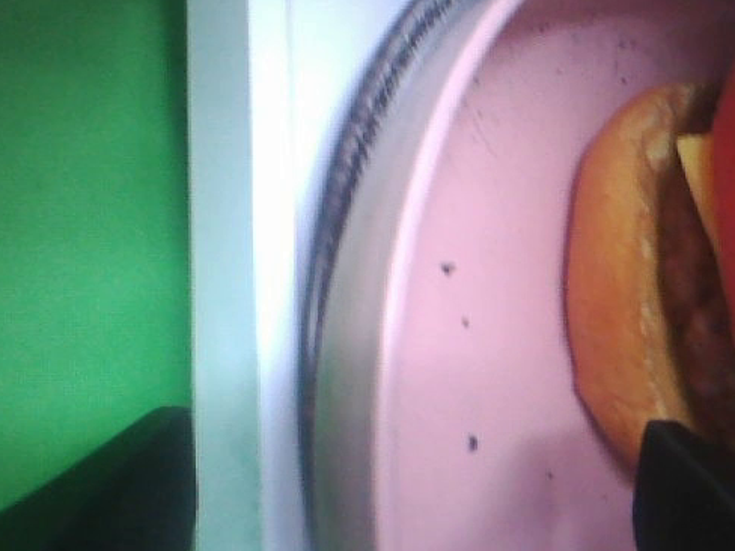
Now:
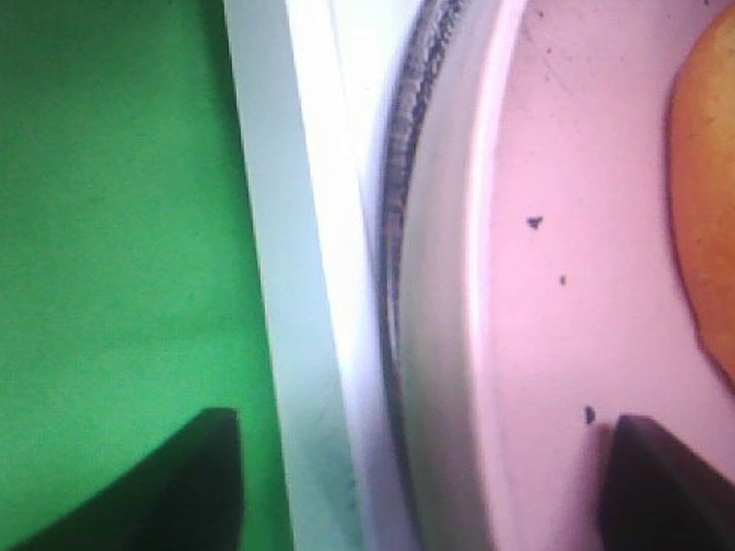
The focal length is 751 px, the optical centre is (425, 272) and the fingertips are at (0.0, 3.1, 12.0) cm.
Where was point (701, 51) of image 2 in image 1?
[608, 134]
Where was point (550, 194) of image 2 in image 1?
[465, 246]
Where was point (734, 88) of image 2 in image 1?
[629, 173]
